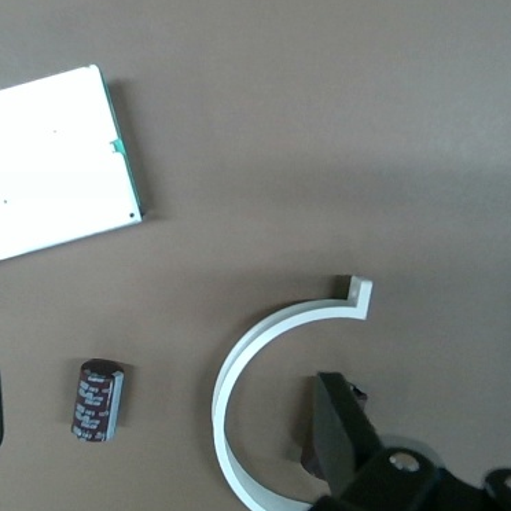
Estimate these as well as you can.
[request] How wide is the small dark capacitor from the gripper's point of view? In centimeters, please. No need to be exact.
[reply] 3
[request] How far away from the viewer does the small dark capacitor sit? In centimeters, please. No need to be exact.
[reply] 35
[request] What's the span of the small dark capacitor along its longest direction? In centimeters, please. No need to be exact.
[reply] 5
